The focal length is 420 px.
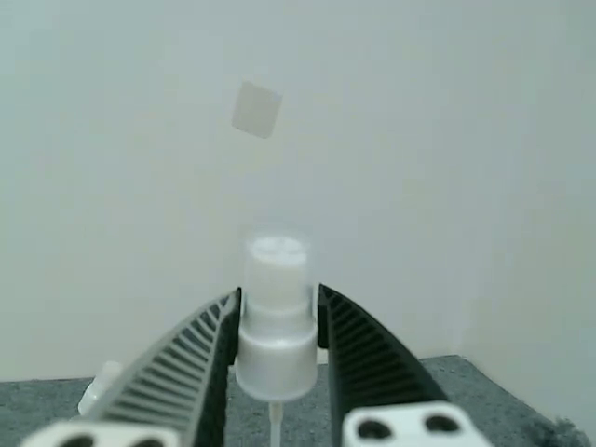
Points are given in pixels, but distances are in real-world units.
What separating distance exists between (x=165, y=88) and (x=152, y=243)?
0.594 ft

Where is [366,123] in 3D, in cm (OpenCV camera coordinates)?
(9.6, -14.3, 58.1)

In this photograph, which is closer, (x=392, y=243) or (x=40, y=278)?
(x=40, y=278)

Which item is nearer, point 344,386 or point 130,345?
point 344,386

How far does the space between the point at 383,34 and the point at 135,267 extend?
0.43 metres

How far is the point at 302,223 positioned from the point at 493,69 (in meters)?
0.38

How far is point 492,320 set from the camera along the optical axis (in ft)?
2.52

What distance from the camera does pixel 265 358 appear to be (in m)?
0.12

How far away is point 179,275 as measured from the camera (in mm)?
536

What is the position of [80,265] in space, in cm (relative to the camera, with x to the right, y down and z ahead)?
(-24.9, 4.5, 48.6)

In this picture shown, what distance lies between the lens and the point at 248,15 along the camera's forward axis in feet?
1.58

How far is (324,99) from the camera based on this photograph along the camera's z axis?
0.55 metres

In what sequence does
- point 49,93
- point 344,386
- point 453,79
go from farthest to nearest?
point 453,79 → point 49,93 → point 344,386

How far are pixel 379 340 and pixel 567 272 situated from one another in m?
0.71

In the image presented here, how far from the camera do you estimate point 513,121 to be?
686 millimetres

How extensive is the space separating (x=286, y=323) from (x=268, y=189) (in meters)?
0.44

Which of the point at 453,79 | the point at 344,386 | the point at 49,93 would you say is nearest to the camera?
the point at 344,386

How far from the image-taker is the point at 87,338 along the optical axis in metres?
0.51

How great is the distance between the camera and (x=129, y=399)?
0.266 feet

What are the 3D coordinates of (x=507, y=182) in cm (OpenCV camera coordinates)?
(36.0, -7.5, 72.1)

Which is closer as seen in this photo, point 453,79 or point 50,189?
point 50,189

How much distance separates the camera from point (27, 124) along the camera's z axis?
427 millimetres

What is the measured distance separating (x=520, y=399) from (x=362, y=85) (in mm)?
585
